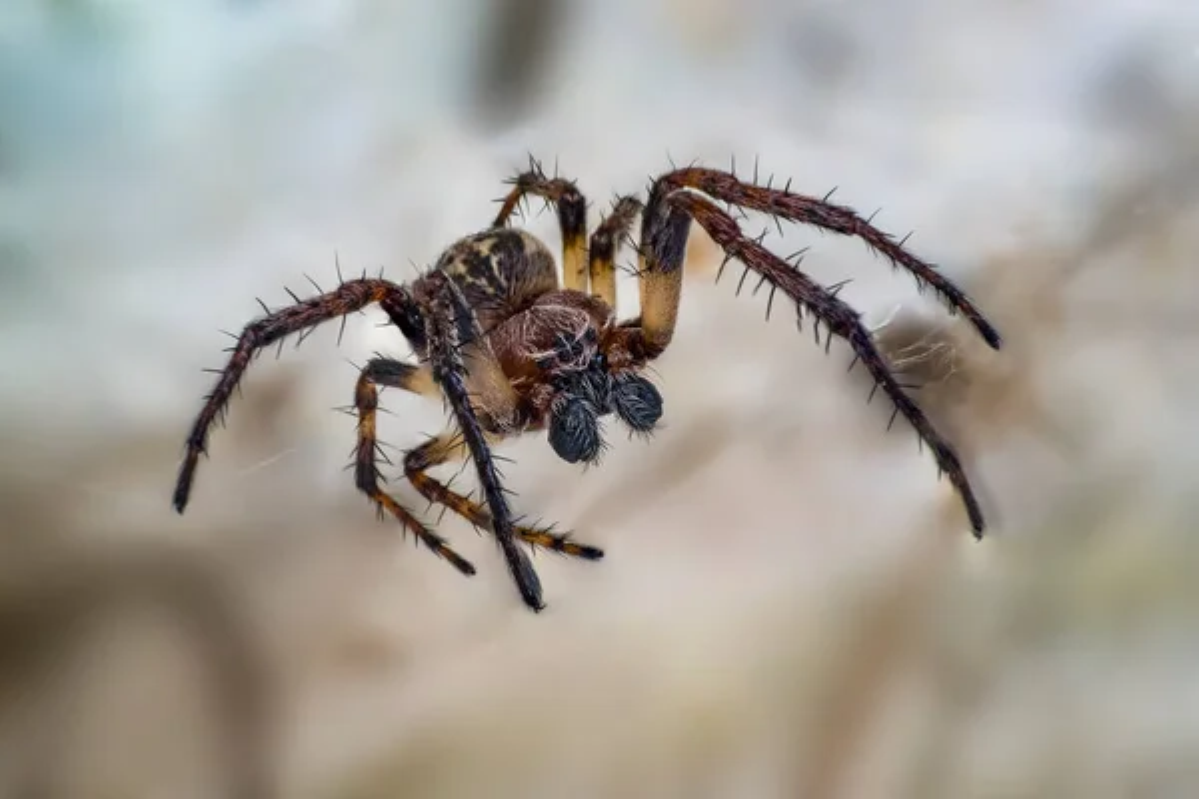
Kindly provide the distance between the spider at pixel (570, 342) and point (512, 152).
11 mm
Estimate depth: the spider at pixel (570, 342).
52 mm
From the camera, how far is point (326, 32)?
58 mm
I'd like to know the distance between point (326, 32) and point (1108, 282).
26 mm
